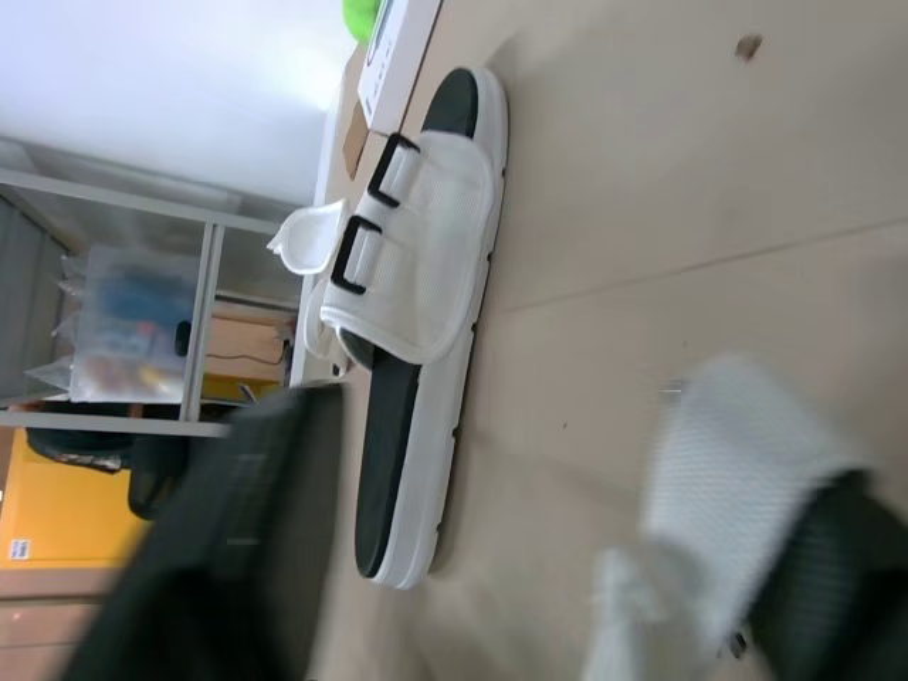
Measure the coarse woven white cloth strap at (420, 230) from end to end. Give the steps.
Real size: about 10.8 cm
Opposite edges: (385, 350), (450, 134)
Apparent size = sqrt((450 - 385)^2 + (350 - 134)^2) = 226 px
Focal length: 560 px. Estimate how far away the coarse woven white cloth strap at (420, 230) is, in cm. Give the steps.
Depth = focal length * real size / apparent size = 560 * 10.8 / 226 = 26.8 cm
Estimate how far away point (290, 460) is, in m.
0.069
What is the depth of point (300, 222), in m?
0.390
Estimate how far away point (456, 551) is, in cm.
26.2
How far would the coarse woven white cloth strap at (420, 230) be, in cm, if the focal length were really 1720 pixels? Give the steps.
Depth = focal length * real size / apparent size = 1720 * 10.8 / 226 = 82.2 cm
